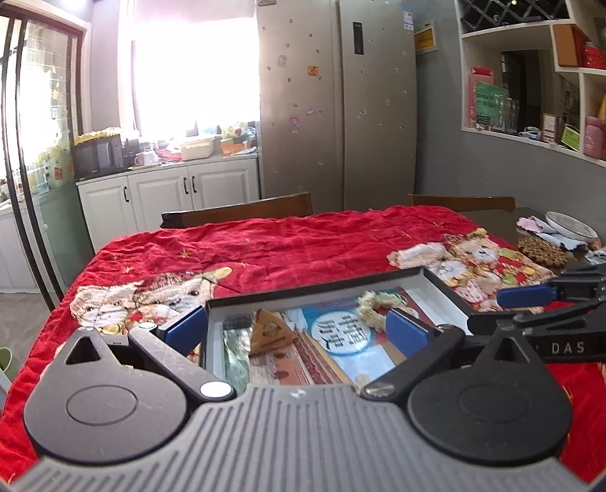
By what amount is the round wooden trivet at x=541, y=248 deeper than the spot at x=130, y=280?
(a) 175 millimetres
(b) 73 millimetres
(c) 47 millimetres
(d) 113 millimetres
(b) 73 millimetres

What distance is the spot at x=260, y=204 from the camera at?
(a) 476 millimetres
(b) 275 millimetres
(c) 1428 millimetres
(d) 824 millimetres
(d) 824 millimetres

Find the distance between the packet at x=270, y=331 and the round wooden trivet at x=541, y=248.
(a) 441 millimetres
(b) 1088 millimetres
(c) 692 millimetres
(c) 692 millimetres

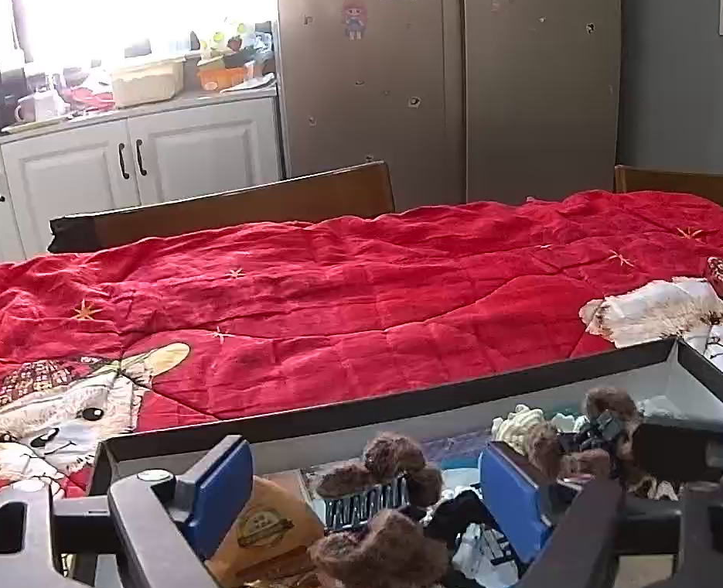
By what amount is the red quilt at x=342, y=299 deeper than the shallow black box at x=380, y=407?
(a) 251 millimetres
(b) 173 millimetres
(b) 173 millimetres

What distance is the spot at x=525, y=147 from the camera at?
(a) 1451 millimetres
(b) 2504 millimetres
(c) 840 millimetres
(a) 1451 millimetres

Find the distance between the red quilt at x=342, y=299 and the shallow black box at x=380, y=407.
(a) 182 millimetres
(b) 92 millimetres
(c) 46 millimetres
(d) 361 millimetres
(a) 182 millimetres

